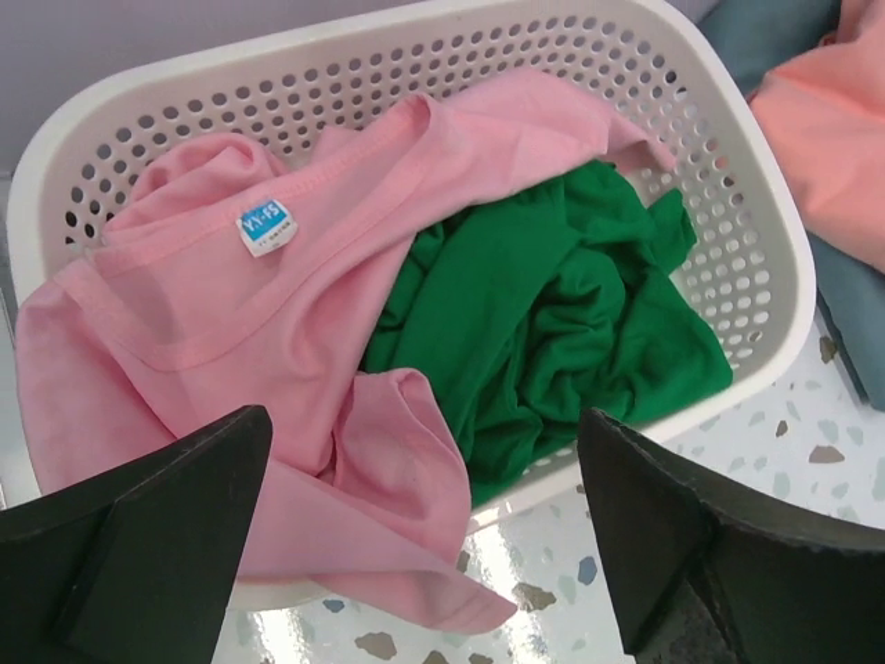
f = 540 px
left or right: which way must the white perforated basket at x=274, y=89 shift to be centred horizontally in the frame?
right

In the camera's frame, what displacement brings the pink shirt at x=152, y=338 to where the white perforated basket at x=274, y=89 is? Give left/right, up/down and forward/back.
right 4.5 cm, up 12.4 cm and forward 2.9 cm

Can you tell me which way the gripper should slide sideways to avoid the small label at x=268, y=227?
right

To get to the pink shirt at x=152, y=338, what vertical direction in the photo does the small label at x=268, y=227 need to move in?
down

